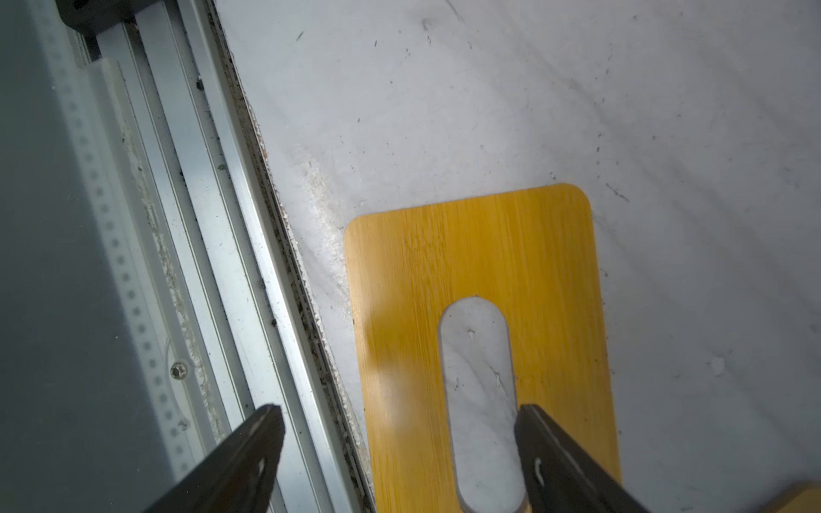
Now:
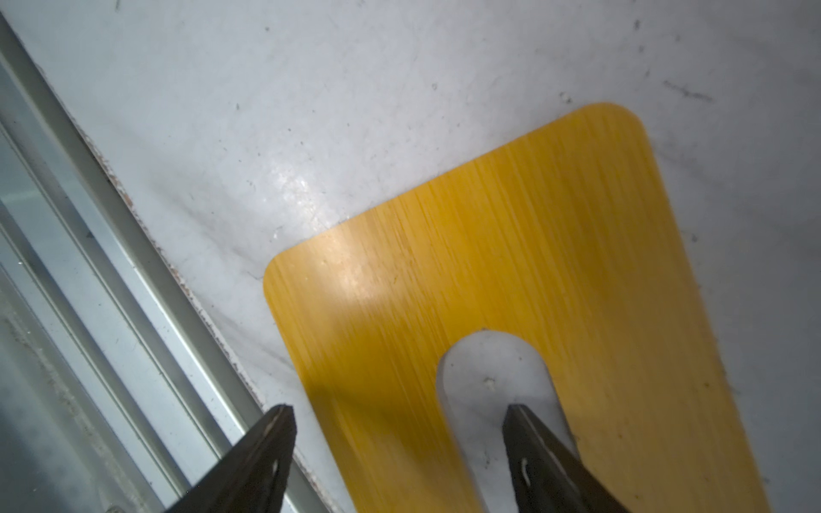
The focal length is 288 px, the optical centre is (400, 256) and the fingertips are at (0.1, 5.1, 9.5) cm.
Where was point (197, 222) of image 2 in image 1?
[308, 181]
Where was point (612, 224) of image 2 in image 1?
[563, 253]
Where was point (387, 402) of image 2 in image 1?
[404, 328]
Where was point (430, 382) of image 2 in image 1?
[435, 322]
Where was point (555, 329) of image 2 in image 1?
[518, 307]
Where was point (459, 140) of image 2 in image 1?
[488, 181]
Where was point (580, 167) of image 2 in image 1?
[552, 216]
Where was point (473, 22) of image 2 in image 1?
[512, 118]
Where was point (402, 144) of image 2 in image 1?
[454, 173]
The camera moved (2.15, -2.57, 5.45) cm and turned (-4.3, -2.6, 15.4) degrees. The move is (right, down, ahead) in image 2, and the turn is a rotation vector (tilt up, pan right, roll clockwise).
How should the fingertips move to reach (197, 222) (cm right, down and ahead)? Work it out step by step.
In image 1: (308, 181)
Lens distortion: small
With the camera's turn undone = (308, 181) rotated by (4.3, 2.6, -15.4) degrees = (301, 185)
Shift in x = 301 − 197 = 104 px
Pixels from centre = 301 − 400 = -99 px
Depth = (focal length × move right − pixels from centre × move ahead) / shift = (288 × 2.15 − (-99) × 5.45) / 104 = (619.2 − (-539.55)) / 104 = 1158.75 / 104 = 11.1 cm
Right of the camera = (x − centre x) × depth / focal length = (197 − 400) × 11.1 / 288 = -7.8 cm
Down from the camera = (y − centre y) × depth / focal length = (222 − 256) × 11.1 / 288 = -1.3 cm
Offset = (right, down, depth) − fingertips = (-7.8, -1.3, 11.1) − (0.1, 5.1, 9.5) = (-7.9, -6.4, 1.6) cm
Between the fingers? no
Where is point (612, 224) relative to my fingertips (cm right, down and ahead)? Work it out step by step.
In image 1: (563, 253)
Lens distortion: small
With the camera's turn undone = (563, 253) rotated by (4.3, 2.6, -15.4) degrees = (572, 185)
Shift in x = 572 − 612 = -40 px
Pixels from centre = 572 − 400 = 172 px
Depth = (focal length × move right − pixels from centre × move ahead) / shift = (288 × 2.15 − 172 × 5.45) / (-40) = (619.2 − 937.4) / (-40) = -318.2 / (-40) = 8.0 cm
Right of the camera = (x − centre x) × depth / focal length = (612 − 400) × 8.0 / 288 = 5.9 cm
Down from the camera = (y − centre y) × depth / focal length = (224 − 256) × 8.0 / 288 = -0.9 cm
Offset = (right, down, depth) − fingertips = (5.9, -0.9, 8.0) − (0.1, 5.1, 9.5) = (5.8, -6.0, -1.5) cm
Between the fingers? no
